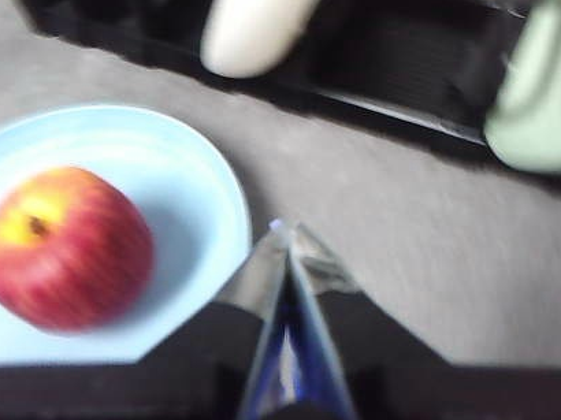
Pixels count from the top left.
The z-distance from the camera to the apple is 9.9 inches.
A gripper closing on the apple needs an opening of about 2.8 inches.
